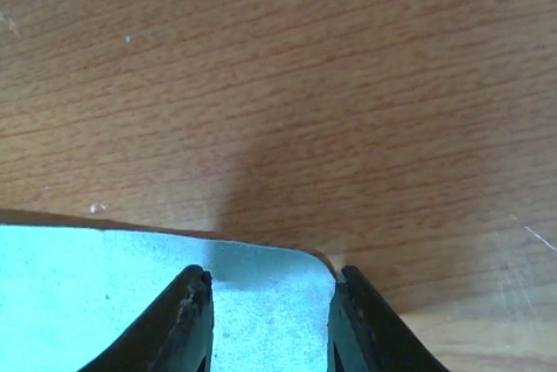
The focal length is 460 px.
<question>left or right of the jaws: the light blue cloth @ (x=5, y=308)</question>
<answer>Left</answer>
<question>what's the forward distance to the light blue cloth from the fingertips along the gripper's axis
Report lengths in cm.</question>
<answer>~1 cm</answer>
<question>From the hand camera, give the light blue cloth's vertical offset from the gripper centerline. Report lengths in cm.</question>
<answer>Down: 2 cm</answer>
